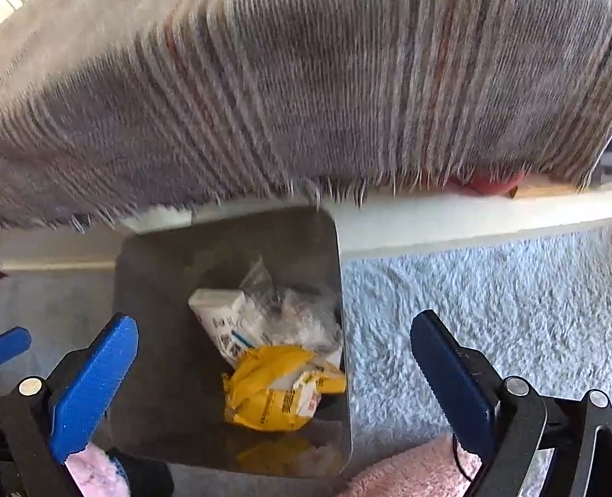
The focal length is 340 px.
Q: Could you estimate how far the white carton at x=216, y=311 is from the camera?
A: around 33.7 cm
Q: What's the z-distance of the surface at x=299, y=421 from the camera?
A: around 30.0 cm
Q: In this picture, how far from the camera is the crumpled yellow wrapper at x=276, y=388?
A: around 29.9 cm
Q: How much distance separates the camera from the surface at x=207, y=479?
A: around 39.7 cm
